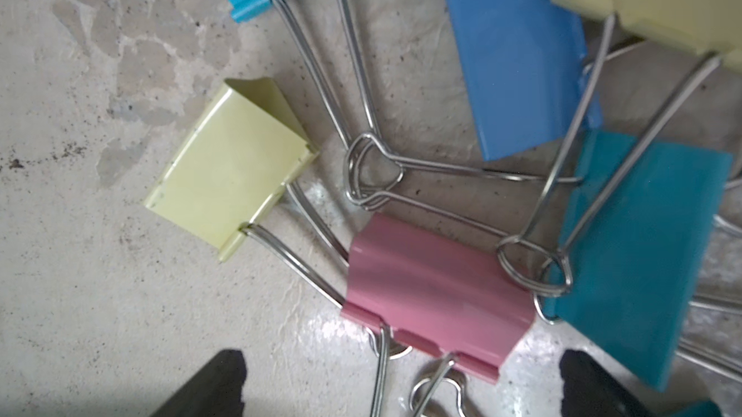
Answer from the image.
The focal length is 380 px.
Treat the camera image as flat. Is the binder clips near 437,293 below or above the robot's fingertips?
above
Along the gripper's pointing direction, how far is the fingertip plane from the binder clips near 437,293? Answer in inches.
~0.7 in
